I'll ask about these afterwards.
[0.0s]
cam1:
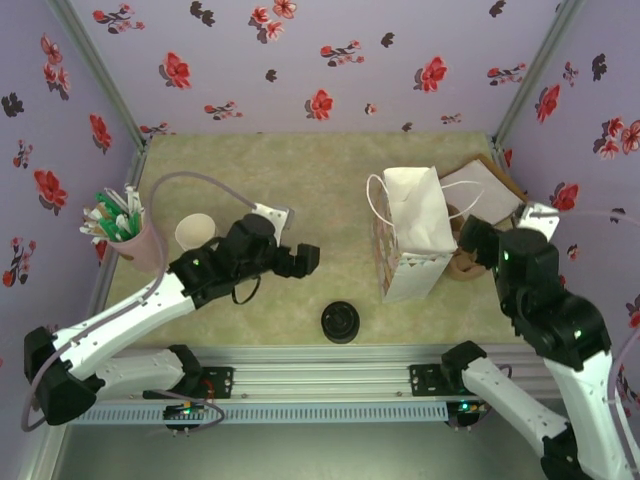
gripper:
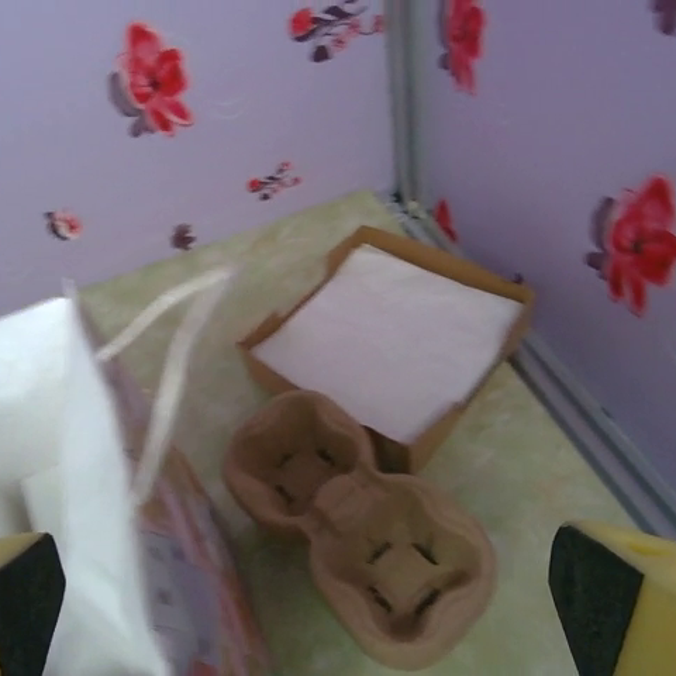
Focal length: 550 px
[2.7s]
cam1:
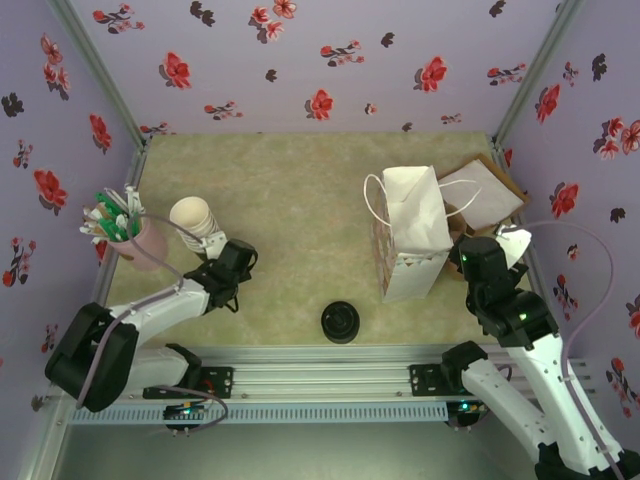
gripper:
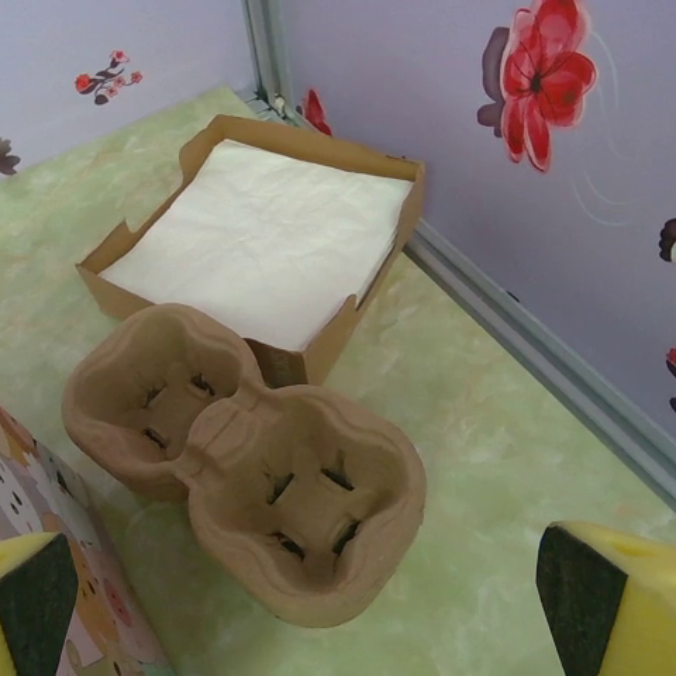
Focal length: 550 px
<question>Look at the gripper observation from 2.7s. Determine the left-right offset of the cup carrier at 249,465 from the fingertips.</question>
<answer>Looks like 26 millimeters to the left.</answer>
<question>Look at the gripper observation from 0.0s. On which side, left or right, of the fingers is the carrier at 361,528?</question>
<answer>Right.</answer>
